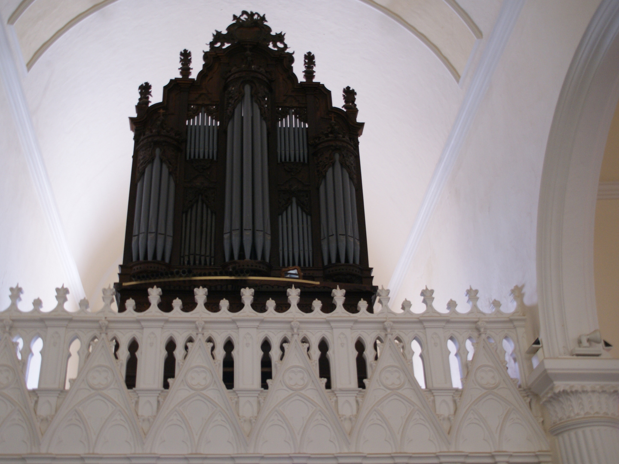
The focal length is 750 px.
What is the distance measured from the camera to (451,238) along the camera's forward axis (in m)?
8.32

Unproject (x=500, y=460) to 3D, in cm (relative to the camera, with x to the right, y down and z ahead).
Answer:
(133, 159, 528)

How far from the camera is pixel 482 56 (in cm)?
722

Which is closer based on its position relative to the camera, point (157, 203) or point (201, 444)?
point (201, 444)

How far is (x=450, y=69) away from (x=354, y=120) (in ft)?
3.75

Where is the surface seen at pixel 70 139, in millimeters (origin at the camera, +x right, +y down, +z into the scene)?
(-2971, -1152, 9126)

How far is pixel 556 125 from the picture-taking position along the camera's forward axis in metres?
5.63

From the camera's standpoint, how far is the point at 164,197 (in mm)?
7184

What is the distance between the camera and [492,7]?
694cm

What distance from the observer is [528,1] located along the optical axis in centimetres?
618

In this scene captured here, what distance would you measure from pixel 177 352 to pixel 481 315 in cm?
235

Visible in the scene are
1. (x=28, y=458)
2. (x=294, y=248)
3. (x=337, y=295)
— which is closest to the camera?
(x=28, y=458)

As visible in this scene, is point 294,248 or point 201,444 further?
point 294,248

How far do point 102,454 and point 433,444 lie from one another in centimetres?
230

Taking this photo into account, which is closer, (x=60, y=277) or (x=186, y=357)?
(x=186, y=357)

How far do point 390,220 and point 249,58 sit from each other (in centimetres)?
365

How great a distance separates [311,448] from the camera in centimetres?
521

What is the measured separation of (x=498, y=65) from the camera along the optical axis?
6.89m

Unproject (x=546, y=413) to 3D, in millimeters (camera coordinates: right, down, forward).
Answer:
(1706, 1306, 5480)

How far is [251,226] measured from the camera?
274 inches

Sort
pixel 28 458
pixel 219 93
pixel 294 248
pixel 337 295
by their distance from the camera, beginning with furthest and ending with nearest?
pixel 219 93, pixel 294 248, pixel 337 295, pixel 28 458

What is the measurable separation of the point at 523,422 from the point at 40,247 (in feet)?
18.1

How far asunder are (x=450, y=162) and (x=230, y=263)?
300cm
